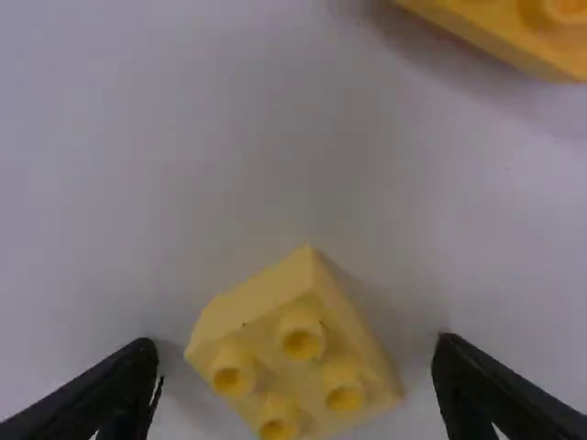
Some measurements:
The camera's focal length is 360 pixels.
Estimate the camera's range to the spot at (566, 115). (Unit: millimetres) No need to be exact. 73
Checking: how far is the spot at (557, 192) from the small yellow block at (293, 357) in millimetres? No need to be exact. 68
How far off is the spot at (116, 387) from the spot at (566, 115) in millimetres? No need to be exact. 109
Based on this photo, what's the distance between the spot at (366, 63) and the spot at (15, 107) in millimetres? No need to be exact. 72
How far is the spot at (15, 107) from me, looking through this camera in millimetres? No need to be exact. 74
